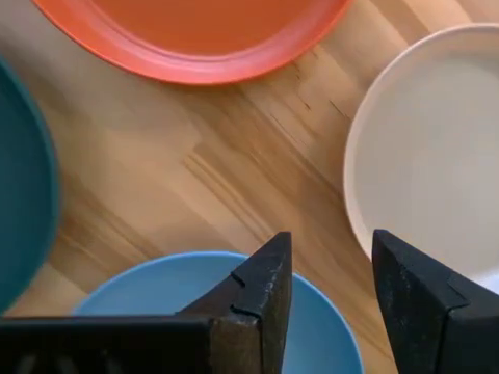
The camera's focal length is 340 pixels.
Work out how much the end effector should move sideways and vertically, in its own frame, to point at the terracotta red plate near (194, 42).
Left by 7.2 cm and up by 6.6 cm.
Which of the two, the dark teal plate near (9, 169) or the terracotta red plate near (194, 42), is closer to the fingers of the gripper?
The terracotta red plate.
